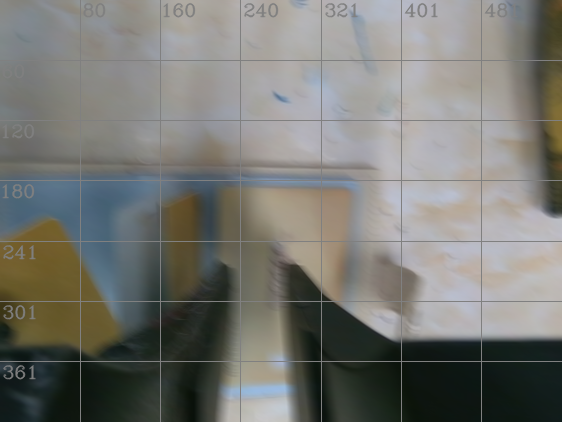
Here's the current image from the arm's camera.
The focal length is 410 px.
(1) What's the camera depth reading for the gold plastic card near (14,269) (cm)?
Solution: 8.7 centimetres
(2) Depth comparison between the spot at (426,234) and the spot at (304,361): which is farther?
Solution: The spot at (426,234)
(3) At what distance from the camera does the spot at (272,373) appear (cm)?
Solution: 18.3 centimetres
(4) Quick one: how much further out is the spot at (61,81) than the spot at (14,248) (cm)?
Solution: 5.8 centimetres
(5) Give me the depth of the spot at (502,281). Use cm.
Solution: 19.4 centimetres
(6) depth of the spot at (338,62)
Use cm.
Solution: 16.0 centimetres
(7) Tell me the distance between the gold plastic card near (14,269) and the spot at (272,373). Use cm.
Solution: 12.6 centimetres
